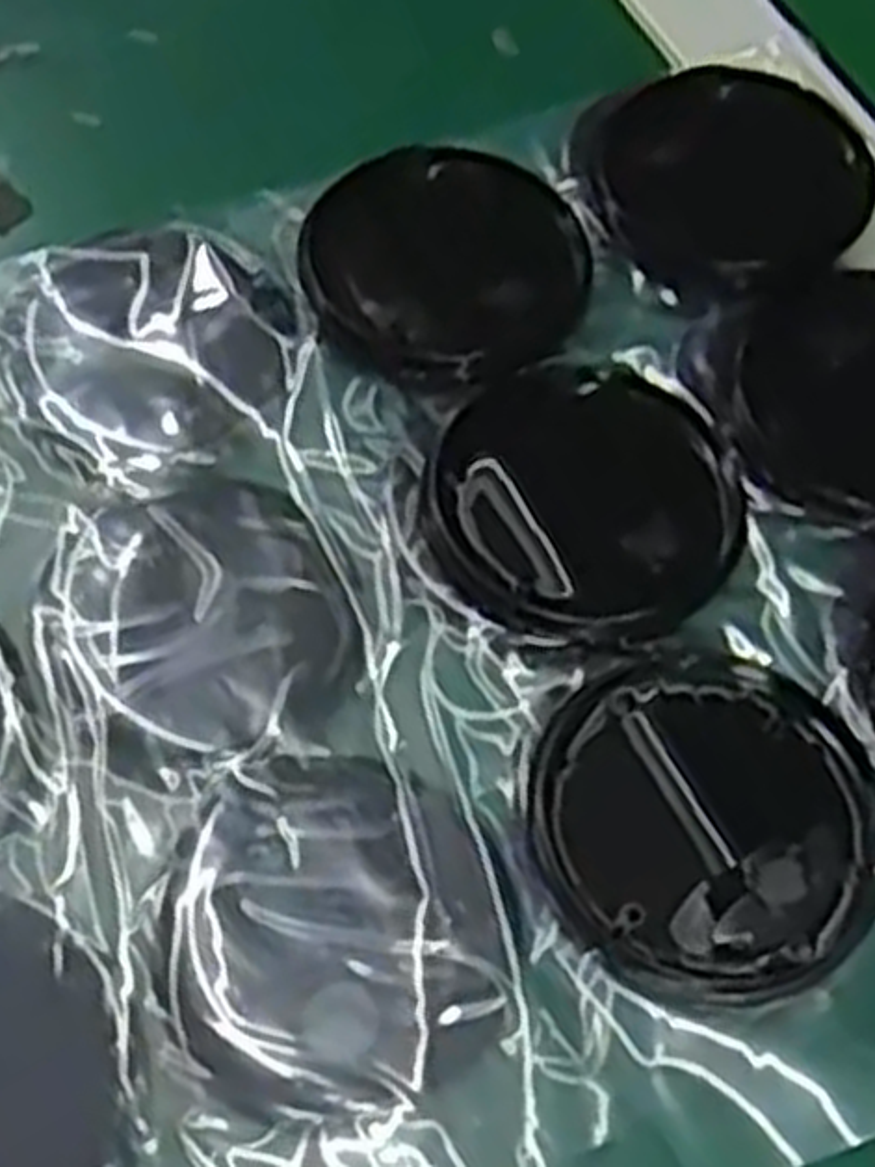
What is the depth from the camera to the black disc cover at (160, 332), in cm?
39.0
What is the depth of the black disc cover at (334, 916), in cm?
31.5
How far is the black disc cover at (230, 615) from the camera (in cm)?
35.2
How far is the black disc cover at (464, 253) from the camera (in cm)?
40.0
